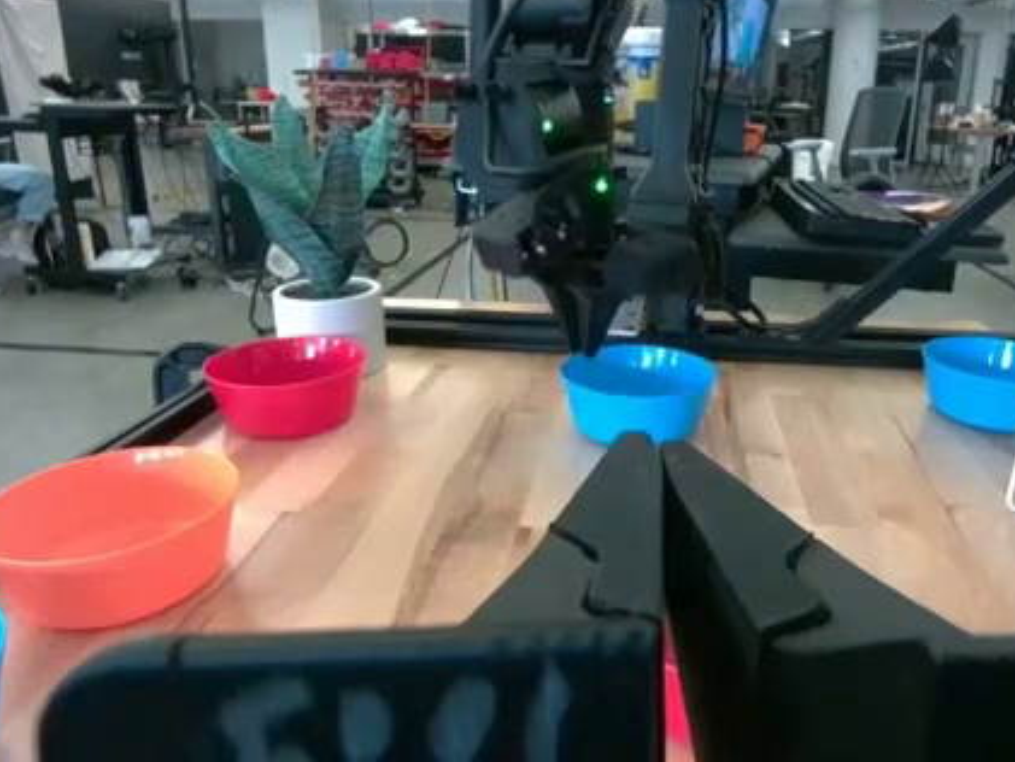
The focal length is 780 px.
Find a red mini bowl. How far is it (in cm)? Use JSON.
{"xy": [268, 396], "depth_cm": 46.6}
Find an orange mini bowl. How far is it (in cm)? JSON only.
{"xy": [109, 572], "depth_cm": 31.6}
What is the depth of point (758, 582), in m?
0.066
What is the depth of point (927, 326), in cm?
64.5
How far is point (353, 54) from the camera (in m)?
3.699
